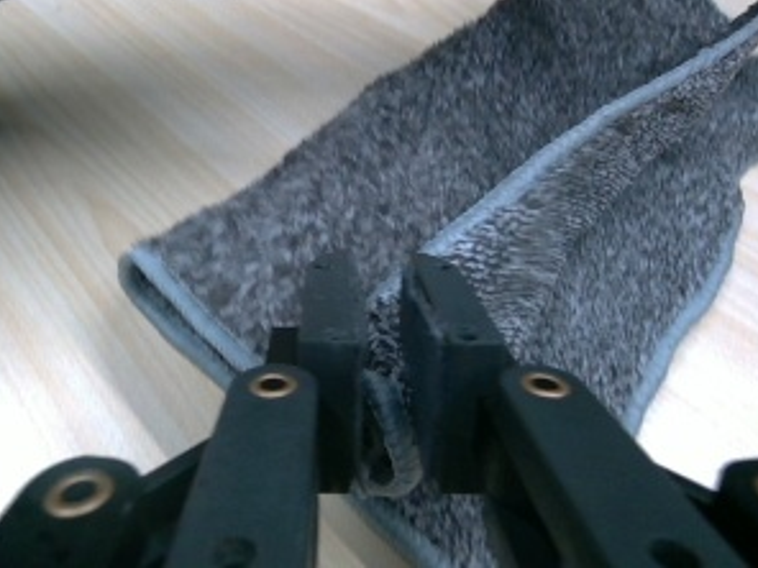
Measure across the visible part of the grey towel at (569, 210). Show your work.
Real size ≈ 13.9 cm
Edge pixels: (426, 55), (682, 334)
Size in the image = √((682 − 426)² + (334 − 55)²) = 379 px
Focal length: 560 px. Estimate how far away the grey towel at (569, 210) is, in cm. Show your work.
Depth = focal length × real size / size in the image = 560 × 13.9 / 379 = 20.5 cm
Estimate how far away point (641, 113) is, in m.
0.19
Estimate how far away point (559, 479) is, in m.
0.05
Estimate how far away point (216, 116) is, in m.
0.21
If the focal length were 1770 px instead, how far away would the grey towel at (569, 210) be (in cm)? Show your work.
Depth = focal length × real size / size in the image = 1770 × 13.9 / 379 = 64.9 cm
